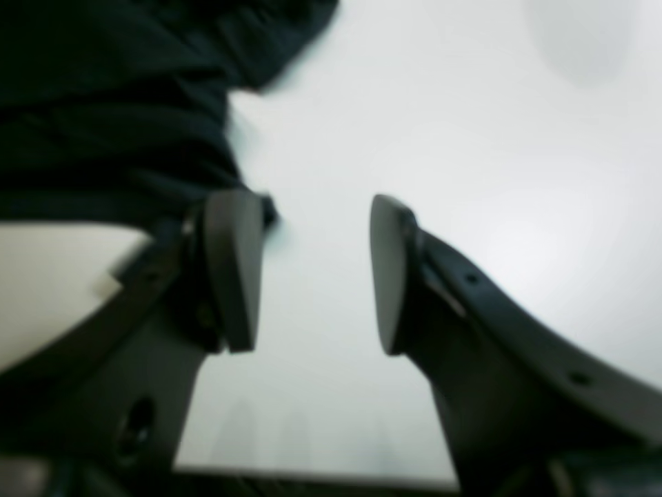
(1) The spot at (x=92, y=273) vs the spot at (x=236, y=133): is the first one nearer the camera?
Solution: Yes
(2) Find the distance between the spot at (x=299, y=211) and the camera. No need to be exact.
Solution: Around 209 mm
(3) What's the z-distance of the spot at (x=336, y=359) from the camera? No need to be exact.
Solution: Around 185 mm
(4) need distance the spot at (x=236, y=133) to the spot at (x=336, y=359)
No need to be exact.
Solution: Around 139 mm
